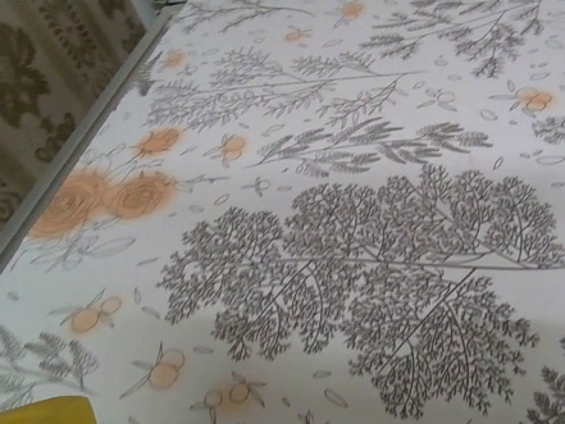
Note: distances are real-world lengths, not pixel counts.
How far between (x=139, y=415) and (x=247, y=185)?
0.108 metres

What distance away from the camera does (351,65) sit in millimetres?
277

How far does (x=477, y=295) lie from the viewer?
0.544 feet

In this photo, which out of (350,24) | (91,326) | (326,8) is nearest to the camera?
(91,326)

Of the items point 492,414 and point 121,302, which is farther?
point 121,302

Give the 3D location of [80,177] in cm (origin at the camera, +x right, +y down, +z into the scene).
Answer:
(-10.5, -1.8, 27.4)

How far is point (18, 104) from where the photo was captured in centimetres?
35.7

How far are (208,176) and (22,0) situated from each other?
22.1 cm

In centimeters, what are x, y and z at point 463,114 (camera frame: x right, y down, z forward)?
(8.4, -4.5, 22.7)

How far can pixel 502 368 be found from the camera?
147mm

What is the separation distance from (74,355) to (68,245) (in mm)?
62

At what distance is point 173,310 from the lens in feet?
0.650

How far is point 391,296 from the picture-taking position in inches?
6.90

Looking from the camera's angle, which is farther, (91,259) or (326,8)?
(326,8)

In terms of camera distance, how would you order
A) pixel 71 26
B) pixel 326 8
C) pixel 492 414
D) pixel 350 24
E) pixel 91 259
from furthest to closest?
pixel 71 26 > pixel 326 8 > pixel 350 24 > pixel 91 259 > pixel 492 414

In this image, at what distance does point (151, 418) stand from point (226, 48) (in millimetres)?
233

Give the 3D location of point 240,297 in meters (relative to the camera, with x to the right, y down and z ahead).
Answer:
(-0.016, 0.033, 0.194)

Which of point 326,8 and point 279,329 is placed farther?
point 326,8

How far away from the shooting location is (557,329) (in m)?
0.150

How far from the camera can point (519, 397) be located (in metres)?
0.140

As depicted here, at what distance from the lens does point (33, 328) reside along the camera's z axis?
0.212 m

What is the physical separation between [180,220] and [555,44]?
8.10 inches

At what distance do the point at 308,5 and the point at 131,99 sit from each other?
0.130 metres
